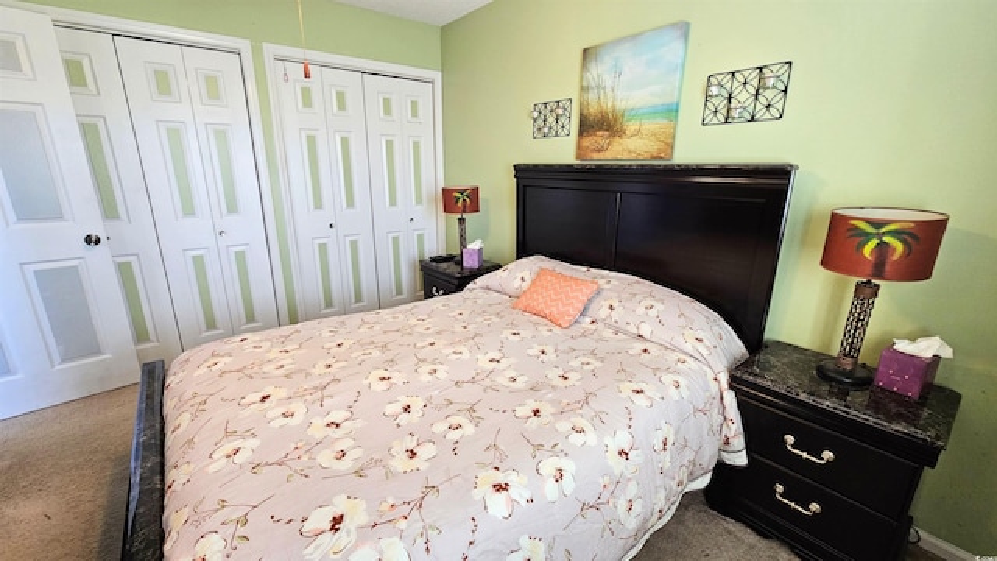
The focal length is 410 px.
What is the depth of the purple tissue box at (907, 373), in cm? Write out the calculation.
Endpoints: (877, 363), (934, 381)
Physical span ≈ 19.6 cm
Apparent span = √((934 - 877)² + (381 - 363)²) = 60 px
Depth = focal length × physical span / apparent span = 410 × 19.6 / 60 = 133.9 cm
